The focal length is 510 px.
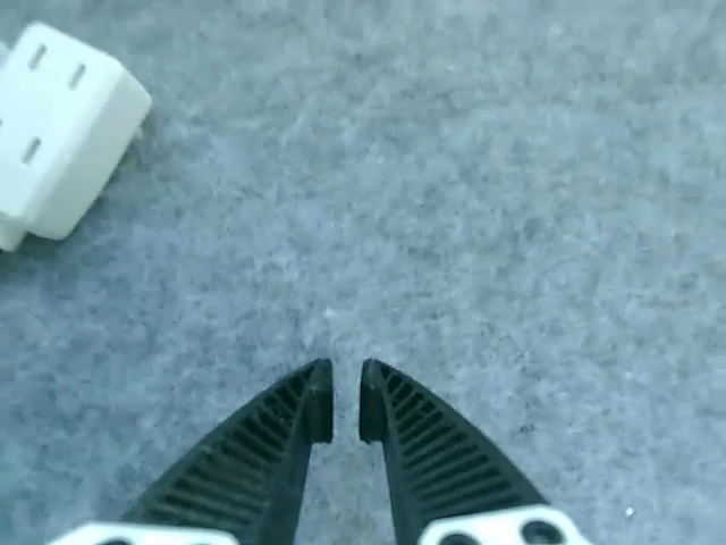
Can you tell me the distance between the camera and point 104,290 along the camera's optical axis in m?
0.146

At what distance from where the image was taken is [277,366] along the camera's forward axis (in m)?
0.142

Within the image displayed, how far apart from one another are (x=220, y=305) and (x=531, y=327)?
8.7 cm

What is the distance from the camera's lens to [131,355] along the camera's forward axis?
0.143m

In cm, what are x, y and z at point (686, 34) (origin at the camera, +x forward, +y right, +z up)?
(15.6, 9.6, 7.3)

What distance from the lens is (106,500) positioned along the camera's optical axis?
13.8cm

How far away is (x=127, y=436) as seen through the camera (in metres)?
0.140

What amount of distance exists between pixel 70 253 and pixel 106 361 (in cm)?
3.3

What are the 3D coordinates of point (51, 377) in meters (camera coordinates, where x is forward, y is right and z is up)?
(0.142, -0.089, -0.029)

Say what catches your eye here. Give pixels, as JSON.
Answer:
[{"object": "white socket", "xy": [58, 130]}]

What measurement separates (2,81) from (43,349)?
2.80 inches

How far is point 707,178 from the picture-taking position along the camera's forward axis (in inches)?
5.83

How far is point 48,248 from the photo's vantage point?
14.7 cm

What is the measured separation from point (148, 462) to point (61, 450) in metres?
0.024

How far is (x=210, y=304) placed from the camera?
5.71 inches
